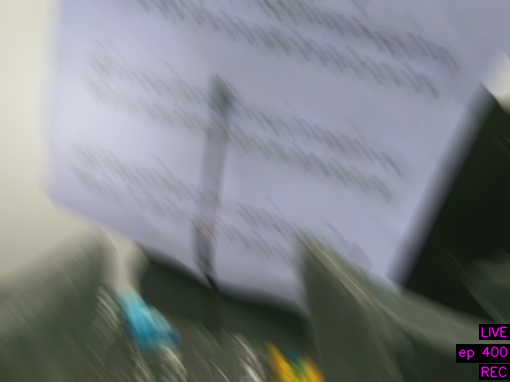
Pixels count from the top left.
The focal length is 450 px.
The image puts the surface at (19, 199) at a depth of 71.0 cm.
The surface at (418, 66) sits 20.8 cm from the camera.
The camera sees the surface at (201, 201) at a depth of 24.5 cm.
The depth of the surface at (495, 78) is 20.8 cm.
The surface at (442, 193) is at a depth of 23.2 cm.
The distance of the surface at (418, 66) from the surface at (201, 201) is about 12.5 cm.
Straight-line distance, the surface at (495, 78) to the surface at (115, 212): 20.5 cm.
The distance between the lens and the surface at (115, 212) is 26.0 cm.
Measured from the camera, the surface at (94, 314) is 12.5 cm away.
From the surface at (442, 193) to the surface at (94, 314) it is 17.9 cm.
